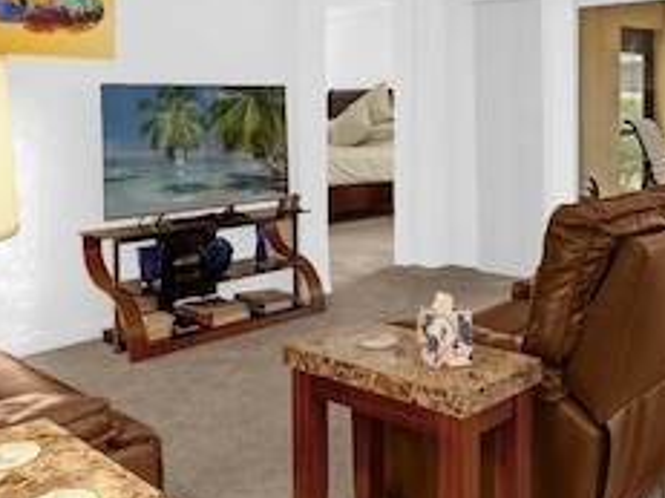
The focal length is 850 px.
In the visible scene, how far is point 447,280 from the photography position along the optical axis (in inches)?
234

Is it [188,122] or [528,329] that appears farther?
[188,122]

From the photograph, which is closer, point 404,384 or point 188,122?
point 404,384

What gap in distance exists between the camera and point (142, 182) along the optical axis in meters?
4.62

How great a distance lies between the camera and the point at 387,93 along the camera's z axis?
31.4ft

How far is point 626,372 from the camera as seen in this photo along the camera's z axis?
2188 millimetres

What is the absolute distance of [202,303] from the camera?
4820 mm

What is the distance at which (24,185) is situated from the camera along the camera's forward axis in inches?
174

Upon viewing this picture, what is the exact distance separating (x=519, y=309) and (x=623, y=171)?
10.5 ft

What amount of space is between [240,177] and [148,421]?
1.79 m

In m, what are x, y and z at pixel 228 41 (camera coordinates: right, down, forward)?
(-0.61, -1.26, 5.08)

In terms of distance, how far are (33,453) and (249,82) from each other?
3.86 meters

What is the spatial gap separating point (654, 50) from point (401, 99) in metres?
1.93

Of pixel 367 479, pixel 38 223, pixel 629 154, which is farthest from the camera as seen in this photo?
pixel 629 154

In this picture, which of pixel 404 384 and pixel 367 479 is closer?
pixel 404 384

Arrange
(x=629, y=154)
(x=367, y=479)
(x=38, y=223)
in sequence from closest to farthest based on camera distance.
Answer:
1. (x=367, y=479)
2. (x=38, y=223)
3. (x=629, y=154)

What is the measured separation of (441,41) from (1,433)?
5.04 meters

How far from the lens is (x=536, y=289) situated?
2.17 meters

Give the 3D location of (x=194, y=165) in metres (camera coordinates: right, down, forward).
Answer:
(-0.75, -0.49, 4.80)

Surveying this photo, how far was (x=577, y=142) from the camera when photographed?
591 centimetres

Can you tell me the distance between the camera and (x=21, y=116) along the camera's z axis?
172 inches

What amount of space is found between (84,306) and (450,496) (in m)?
3.24

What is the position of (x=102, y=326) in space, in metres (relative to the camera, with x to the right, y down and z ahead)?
(-1.21, 0.38, 4.85)
